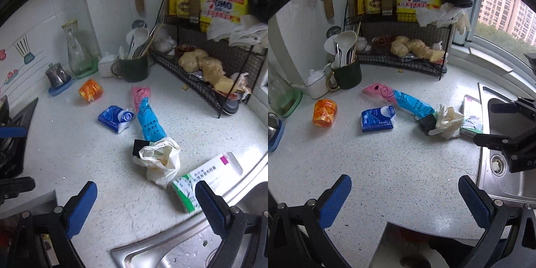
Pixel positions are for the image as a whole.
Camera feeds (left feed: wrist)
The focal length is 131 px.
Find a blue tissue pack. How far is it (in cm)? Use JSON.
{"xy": [115, 119], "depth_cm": 26.5}
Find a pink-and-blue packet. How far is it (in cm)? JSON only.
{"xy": [148, 115], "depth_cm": 24.4}
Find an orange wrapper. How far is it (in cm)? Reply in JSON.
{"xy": [91, 91], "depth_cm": 29.7}
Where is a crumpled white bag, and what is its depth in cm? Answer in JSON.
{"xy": [160, 165], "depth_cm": 18.9}
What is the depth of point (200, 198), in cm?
9.5
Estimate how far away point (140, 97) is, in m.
0.273
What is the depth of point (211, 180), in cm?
18.5
